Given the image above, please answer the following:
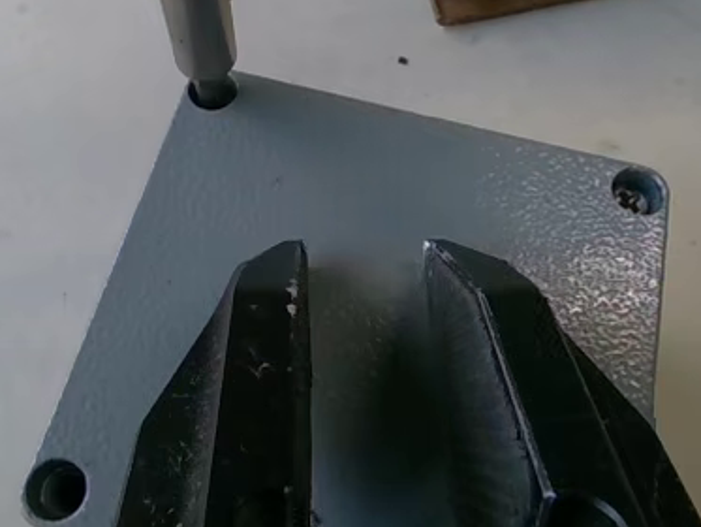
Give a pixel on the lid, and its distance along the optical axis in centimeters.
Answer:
(389,322), 9.9 centimeters

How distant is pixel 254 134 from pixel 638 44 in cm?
12.6

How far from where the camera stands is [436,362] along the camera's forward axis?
97 mm

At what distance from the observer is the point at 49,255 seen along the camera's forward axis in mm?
160

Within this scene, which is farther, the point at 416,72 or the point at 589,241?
the point at 416,72

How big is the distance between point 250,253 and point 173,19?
0.106 feet

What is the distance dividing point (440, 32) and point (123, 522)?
15.8 cm

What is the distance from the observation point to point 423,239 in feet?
0.338

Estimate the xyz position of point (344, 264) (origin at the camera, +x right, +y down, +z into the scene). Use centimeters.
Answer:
(-0.1, 0.0, 10.1)

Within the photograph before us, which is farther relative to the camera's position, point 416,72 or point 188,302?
point 416,72

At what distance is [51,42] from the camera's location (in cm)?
18.0

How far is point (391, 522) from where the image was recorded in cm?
9.0

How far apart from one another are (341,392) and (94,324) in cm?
3.6

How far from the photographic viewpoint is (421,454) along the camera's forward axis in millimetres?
93

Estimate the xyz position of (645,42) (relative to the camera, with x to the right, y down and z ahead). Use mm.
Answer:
(76, -57, 192)

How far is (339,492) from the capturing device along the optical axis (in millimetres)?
90

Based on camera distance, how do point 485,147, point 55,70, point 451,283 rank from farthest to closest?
point 55,70 → point 485,147 → point 451,283

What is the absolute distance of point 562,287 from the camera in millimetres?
102
